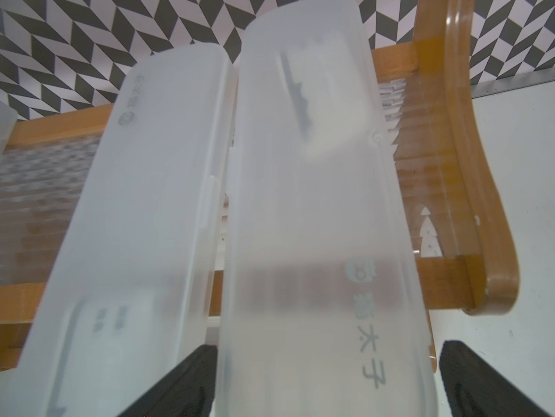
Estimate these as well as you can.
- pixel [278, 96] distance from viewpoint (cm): 12
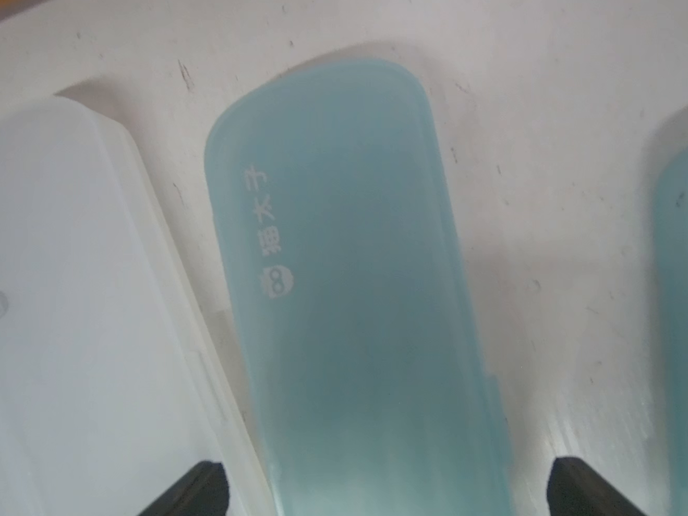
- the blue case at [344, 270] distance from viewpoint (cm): 11
